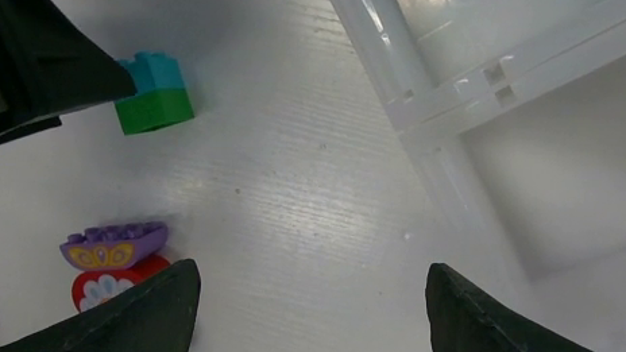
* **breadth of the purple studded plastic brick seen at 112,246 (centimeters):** 2.9
